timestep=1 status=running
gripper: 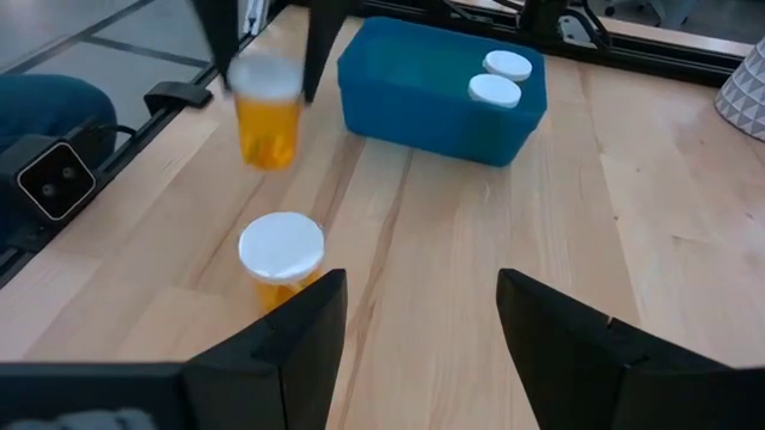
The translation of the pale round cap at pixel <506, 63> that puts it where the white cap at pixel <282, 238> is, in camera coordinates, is 0.169 m left, 0.155 m down and 0.151 m back.
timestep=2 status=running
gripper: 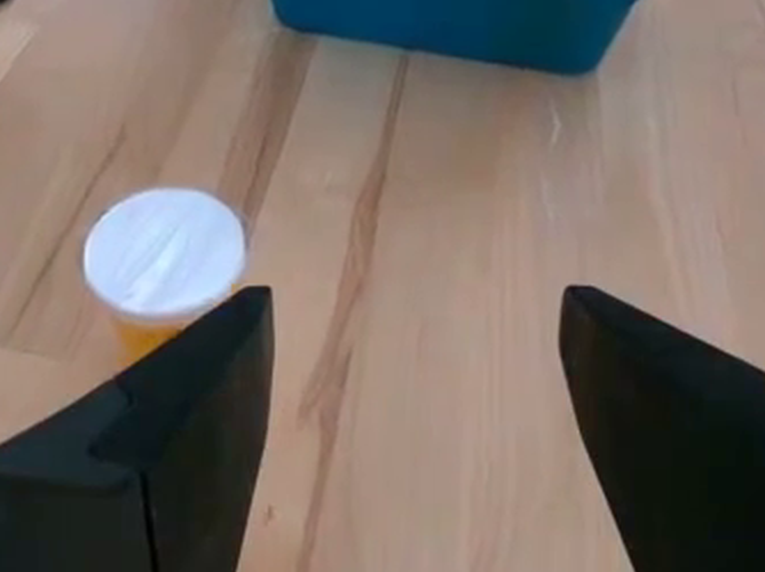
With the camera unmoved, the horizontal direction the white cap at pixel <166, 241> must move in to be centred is right.
